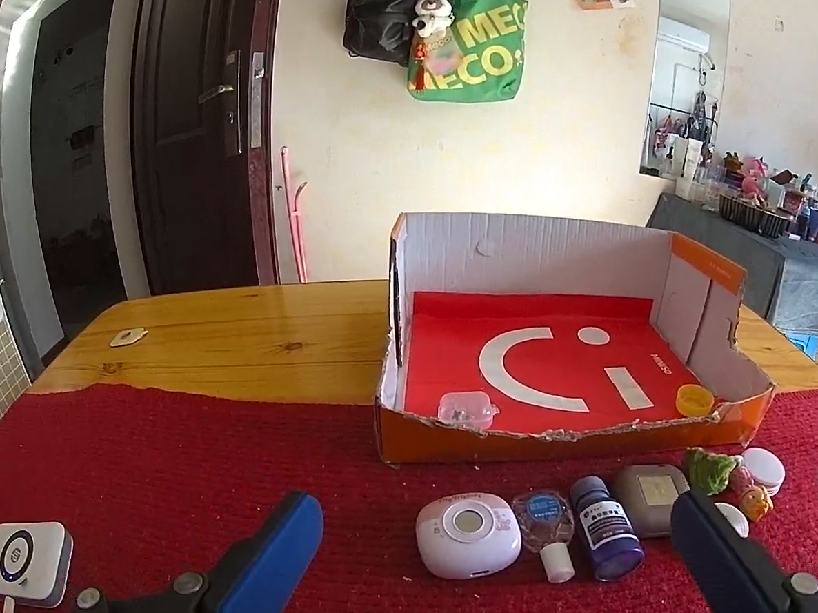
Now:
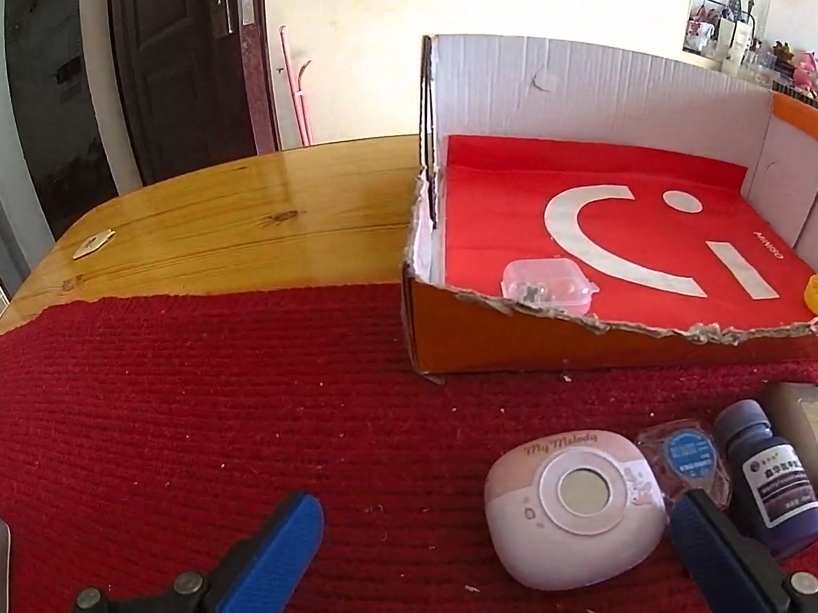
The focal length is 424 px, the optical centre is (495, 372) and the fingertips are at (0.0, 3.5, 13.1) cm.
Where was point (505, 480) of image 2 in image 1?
[425, 515]
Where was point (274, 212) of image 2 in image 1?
[283, 342]
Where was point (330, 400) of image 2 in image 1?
[329, 475]
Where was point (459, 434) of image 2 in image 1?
[406, 497]
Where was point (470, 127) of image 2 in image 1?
[429, 285]
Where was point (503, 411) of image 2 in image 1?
[434, 485]
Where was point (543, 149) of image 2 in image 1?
[485, 301]
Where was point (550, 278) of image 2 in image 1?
[469, 405]
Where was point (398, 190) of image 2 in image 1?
[377, 331]
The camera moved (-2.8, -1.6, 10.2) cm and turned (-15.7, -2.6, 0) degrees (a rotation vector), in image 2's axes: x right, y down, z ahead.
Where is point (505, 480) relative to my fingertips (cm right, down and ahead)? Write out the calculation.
Same point in image 1: (425, 515)
Lens distortion: too large to triangulate
Estimated depth: about 11.6 cm
Right of the camera = (x - centre x) * depth / focal length = (505 - 495) * 11.6 / 424 = 0.3 cm
Down from the camera = (y - centre y) * depth / focal length = (480 - 372) * 11.6 / 424 = 3.0 cm
Offset = (right, down, depth) - fingertips = (0.3, 3.0, 11.6) - (0.0, 3.5, 13.1) = (0.3, -0.5, -1.5) cm
Is that point where the fingertips would close? yes
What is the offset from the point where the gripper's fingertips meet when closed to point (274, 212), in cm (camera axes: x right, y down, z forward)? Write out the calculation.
Same point in image 1: (283, 342)
Lens distortion: too large to triangulate
Estimated depth: about 26.9 cm
Right of the camera: about -16.5 cm
Down from the camera: about -11.9 cm
Offset = (right, down, depth) - fingertips = (-16.5, -11.9, 26.9) - (0.0, 3.5, 13.1) = (-16.5, -15.4, 13.8) cm
Is that point where the fingertips would close? no
